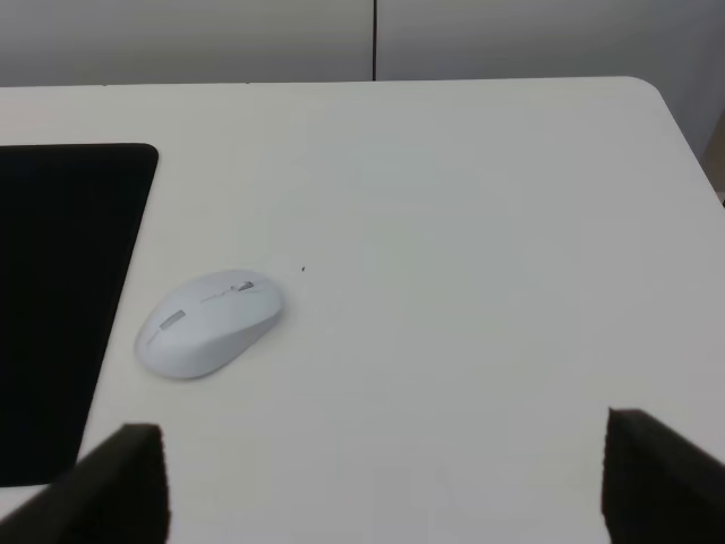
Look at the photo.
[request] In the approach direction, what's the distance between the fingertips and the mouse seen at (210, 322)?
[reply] 30.7 cm
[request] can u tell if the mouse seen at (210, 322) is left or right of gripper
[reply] left
